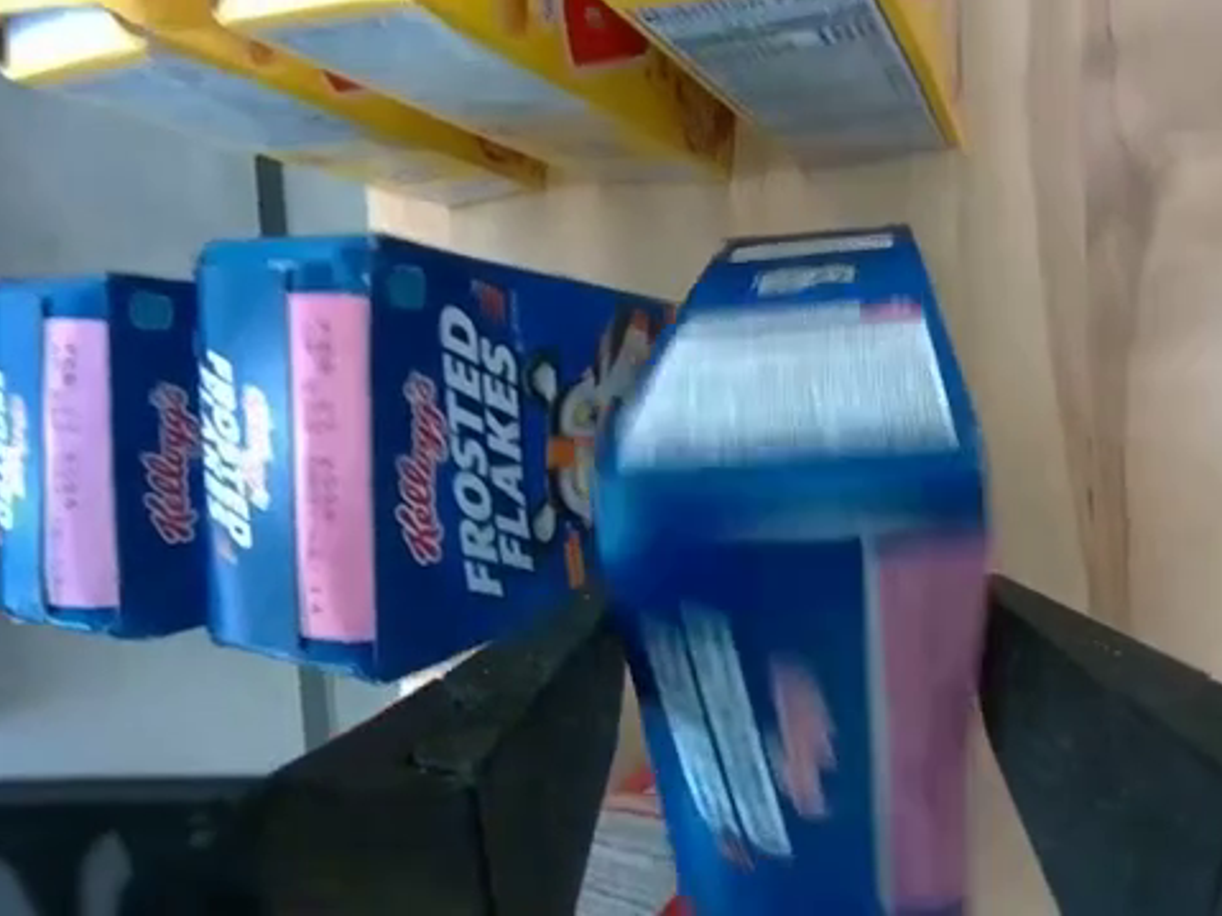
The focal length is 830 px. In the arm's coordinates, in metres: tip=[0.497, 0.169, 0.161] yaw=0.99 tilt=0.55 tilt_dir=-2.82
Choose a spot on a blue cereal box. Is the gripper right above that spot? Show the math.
Blue cereal box: at (90, 338)
Where the gripper would land: (800, 608)
Offset right in the image ~ -0.133 m
Offset up in the image ~ 0.042 m
Image right, in the arm's axes = (cos(yaw), sin(yaw)) = (cos(0.99), sin(0.99)) = (0.549, 0.836)
Image up, in the arm's axes = (-sin(yaw), cos(yaw)) = (-0.836, 0.549)
Move = offset right * image right + offset up * image up = -0.133 * (0.549, 0.836) + 0.042 * (-0.836, 0.549) = (-0.108, -0.088) m
New position = tip + move = (0.497, 0.169) + (-0.108, -0.088) = (0.389, 0.081) m
Length of the move = sqrt((-0.108)**2 + (-0.088)**2) = 0.139 m
Lined up (within 0.02 m)? 0.139 >= 0.02, so no
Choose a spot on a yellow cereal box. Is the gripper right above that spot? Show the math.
Yellow cereal box: at (197, 77)
Where the gripper would land: (800, 608)
Offset right in the image ~ -0.121 m
Offset up in the image ~ 0.093 m
Image right, in the arm's axes = (cos(yaw), sin(yaw)) = (cos(0.99), sin(0.99)) = (0.549, 0.836)
Image up, in the arm's axes = (-sin(yaw), cos(yaw)) = (-0.836, 0.549)
Move = offset right * image right + offset up * image up = -0.121 * (0.549, 0.836) + 0.093 * (-0.836, 0.549) = (-0.144, -0.050) m
New position = tip + move = (0.497, 0.169) + (-0.144, -0.050) = (0.353, 0.119) m
Length of the move = sqrt((-0.144)**2 + (-0.050)**2) = 0.152 m
Lined up (within 0.02 m)? 0.152 >= 0.02, so no
